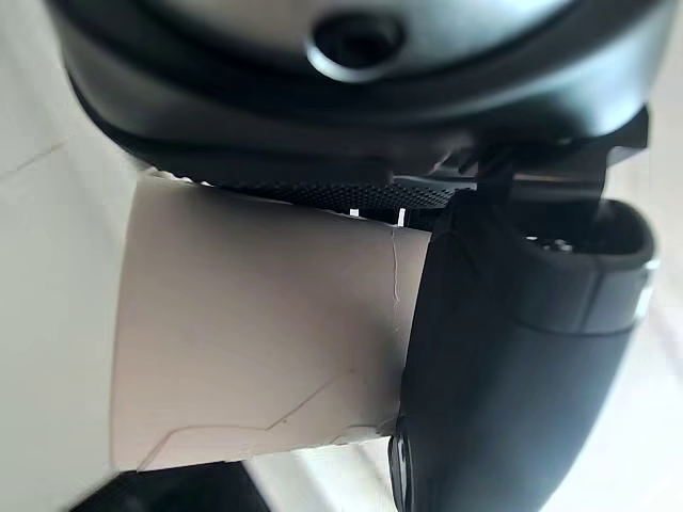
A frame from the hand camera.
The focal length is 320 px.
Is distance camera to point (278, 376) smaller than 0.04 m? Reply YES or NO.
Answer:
NO
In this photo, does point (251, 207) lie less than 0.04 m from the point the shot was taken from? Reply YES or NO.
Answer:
NO
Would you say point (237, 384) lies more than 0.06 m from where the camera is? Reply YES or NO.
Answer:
YES
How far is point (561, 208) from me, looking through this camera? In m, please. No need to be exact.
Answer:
0.05
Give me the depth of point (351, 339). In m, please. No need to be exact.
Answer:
0.08
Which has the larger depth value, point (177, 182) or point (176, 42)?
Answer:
point (177, 182)
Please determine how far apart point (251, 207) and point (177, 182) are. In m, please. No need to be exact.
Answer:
0.02
